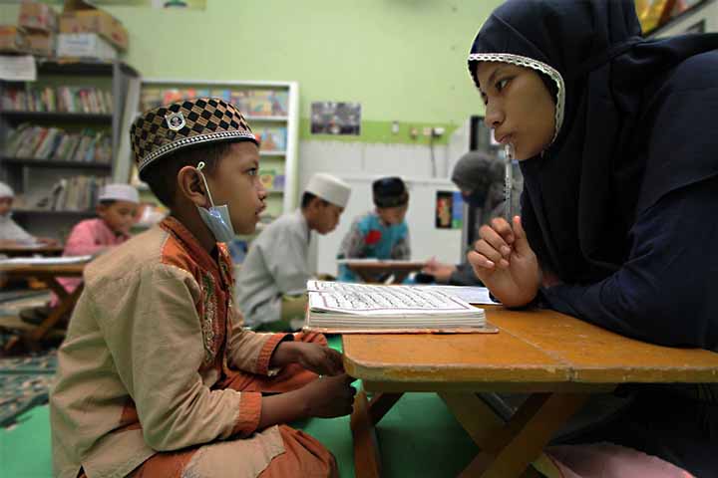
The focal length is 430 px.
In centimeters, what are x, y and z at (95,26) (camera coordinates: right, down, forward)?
(-248, -200, 405)

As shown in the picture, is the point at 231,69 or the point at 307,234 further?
the point at 231,69

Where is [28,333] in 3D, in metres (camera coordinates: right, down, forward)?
(-1.84, 0.53, 2.40)

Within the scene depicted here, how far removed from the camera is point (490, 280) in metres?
0.81

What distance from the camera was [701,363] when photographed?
0.47 m

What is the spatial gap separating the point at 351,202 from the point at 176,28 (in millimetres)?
2407

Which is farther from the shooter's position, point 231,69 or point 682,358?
point 231,69

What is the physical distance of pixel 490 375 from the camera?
441 mm

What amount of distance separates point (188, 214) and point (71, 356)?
12.8 inches

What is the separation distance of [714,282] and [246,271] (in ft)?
7.43

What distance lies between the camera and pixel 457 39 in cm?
126

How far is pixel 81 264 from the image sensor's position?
7.52 feet

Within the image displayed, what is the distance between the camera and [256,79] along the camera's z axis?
14.6 ft

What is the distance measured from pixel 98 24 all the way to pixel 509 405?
15.7 feet

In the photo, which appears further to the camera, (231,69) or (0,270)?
(231,69)

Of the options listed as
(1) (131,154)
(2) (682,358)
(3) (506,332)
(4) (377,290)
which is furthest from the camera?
(1) (131,154)

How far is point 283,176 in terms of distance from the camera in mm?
4316

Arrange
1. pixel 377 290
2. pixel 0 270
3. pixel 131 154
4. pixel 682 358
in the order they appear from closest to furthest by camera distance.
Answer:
pixel 682 358 < pixel 377 290 < pixel 0 270 < pixel 131 154

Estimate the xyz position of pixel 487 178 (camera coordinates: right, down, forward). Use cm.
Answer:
(85, -40, 285)

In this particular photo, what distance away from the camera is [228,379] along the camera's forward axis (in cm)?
96

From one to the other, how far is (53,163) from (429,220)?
3845mm

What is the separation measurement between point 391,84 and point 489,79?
147 inches

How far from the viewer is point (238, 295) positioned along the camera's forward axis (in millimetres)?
2500
